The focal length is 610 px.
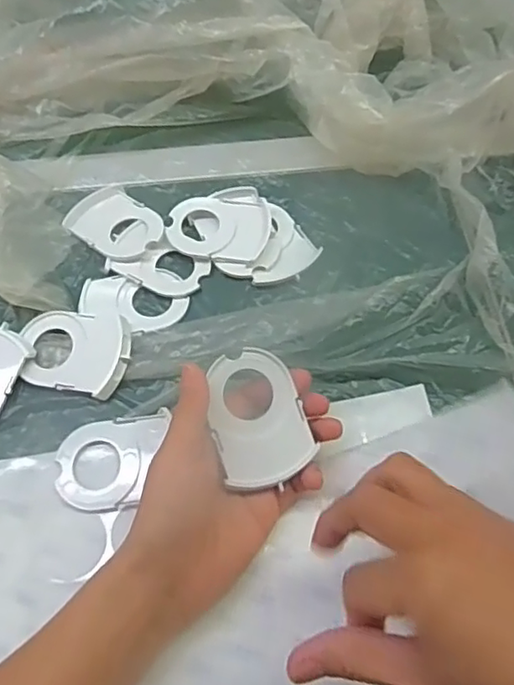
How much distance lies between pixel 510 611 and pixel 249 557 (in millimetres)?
160

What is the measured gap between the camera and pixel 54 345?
1.376 feet

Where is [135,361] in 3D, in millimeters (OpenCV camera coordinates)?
(-85, 11, 416)

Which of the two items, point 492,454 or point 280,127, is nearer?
point 492,454

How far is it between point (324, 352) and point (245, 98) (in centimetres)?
24.0

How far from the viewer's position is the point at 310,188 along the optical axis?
0.489 m

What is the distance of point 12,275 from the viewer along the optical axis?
1.408ft

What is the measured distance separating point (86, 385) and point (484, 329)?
272 millimetres

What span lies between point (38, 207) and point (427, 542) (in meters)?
0.374

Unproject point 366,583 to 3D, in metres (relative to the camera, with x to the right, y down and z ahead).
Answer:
(0.044, 0.097, 0.263)

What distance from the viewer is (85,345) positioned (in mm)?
416

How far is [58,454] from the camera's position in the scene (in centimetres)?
38.6

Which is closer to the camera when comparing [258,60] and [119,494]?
[119,494]

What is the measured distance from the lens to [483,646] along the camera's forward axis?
22.7 centimetres

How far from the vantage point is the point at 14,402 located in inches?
16.01

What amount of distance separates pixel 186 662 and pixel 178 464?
4.12 inches

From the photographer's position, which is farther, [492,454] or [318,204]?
[318,204]

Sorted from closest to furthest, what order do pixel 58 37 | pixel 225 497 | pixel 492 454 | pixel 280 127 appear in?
pixel 492 454 → pixel 225 497 → pixel 58 37 → pixel 280 127

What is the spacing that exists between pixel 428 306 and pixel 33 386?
10.81 inches

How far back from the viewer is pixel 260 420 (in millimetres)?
361

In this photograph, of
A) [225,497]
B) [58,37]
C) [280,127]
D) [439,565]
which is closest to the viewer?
[439,565]

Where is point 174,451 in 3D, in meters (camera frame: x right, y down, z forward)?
(-0.046, 0.057, 0.335)

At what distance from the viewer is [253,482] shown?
0.356 meters
